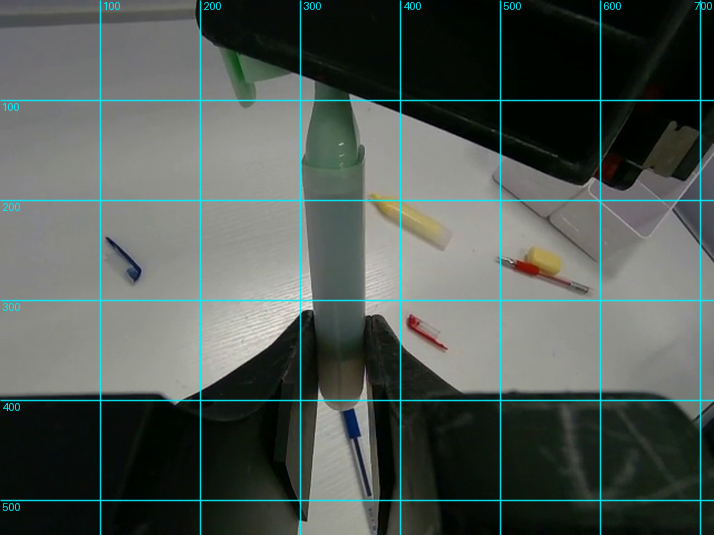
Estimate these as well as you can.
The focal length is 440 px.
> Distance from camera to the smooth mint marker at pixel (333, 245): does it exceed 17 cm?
no
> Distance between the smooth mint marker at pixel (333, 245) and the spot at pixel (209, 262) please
33.1 cm
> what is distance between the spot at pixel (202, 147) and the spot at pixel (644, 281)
57.7 cm
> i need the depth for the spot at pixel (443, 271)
48.4 cm
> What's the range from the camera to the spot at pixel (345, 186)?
9.5 cm
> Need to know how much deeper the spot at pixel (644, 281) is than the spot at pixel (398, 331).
14.3 cm
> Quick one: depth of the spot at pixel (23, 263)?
35.7 cm
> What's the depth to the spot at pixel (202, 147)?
45.8 cm
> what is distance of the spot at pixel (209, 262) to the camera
40.5 cm
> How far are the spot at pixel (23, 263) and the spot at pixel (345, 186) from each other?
38.0 cm
